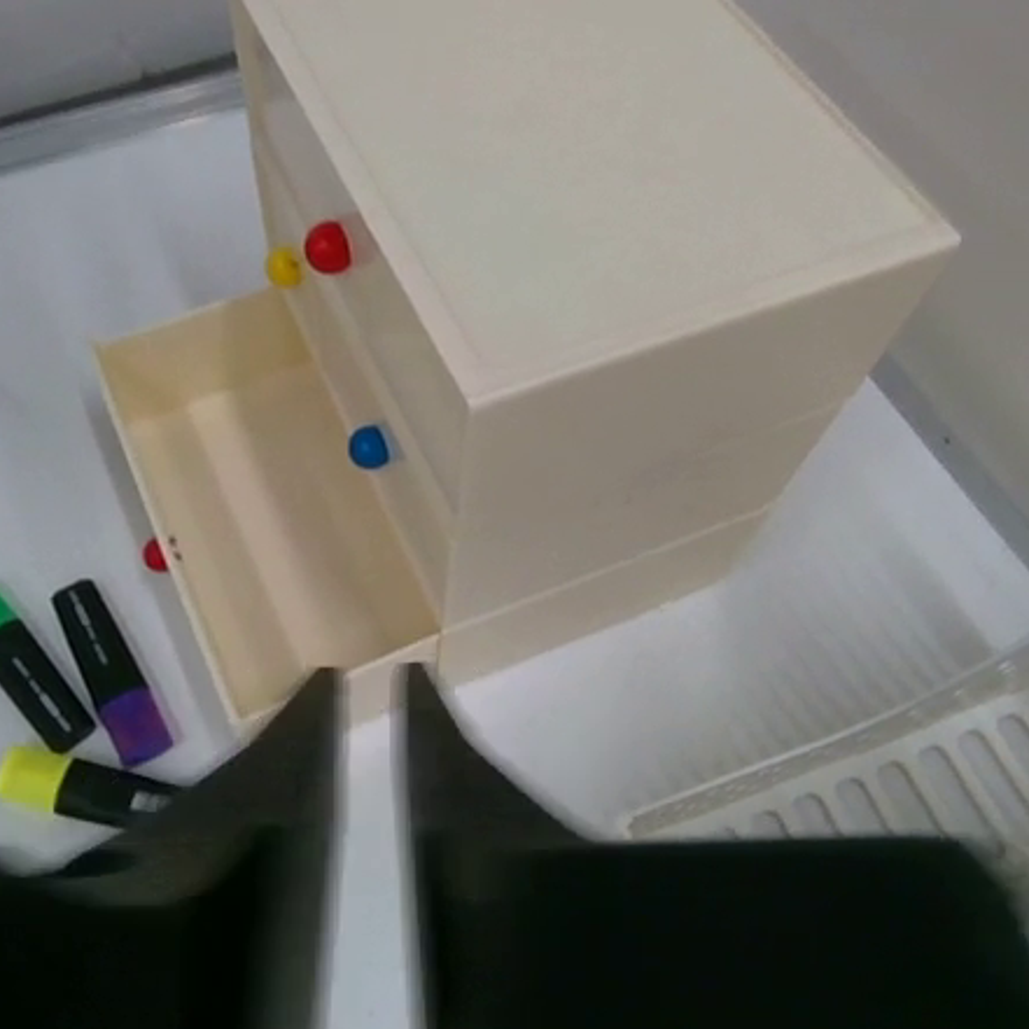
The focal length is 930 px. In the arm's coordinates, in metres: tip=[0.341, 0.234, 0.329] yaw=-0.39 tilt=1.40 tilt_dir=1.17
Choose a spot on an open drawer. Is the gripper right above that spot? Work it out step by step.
Open drawer: pixel (236, 514)
Where the gripper would land: (368, 947)
Error right in the image ~ -0.075 m
Error up in the image ~ 0.224 m
Image right, in the arm's axes = (cos(yaw), sin(yaw)) = (cos(-0.39), sin(-0.39)) = (0.925, -0.380)
Image up, in the arm's axes = (-sin(yaw), cos(yaw)) = (0.380, 0.925)
Move = error right * image right + error up * image up = -0.075 * (0.925, -0.380) + 0.224 * (0.380, 0.925) = (0.016, 0.236) m
Target = tip + move = (0.341, 0.234) + (0.016, 0.236) = (0.357, 0.470) m
Length of the move = sqrt(0.016**2 + 0.236**2) = 0.237 m
Lined up (within 0.02 m)? 0.237 >= 0.02, so no
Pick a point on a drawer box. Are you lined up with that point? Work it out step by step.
Drawer box: pixel (584, 211)
Where the gripper would land: (368, 947)
Error right in the image ~ 0.065 m
Error up in the image ~ 0.183 m
Image right, in the arm's axes = (cos(yaw), sin(yaw)) = (cos(-0.39), sin(-0.39)) = (0.925, -0.380)
Image up, in the arm's axes = (-sin(yaw), cos(yaw)) = (0.380, 0.925)
Move = error right * image right + error up * image up = 0.065 * (0.925, -0.380) + 0.183 * (0.380, 0.925) = (0.130, 0.145) m
Target = tip + move = (0.341, 0.234) + (0.130, 0.145) = (0.471, 0.379) m
Length of the move = sqrt(0.130**2 + 0.145**2) = 0.195 m
Lined up (within 0.02 m)? 0.195 >= 0.02, so no
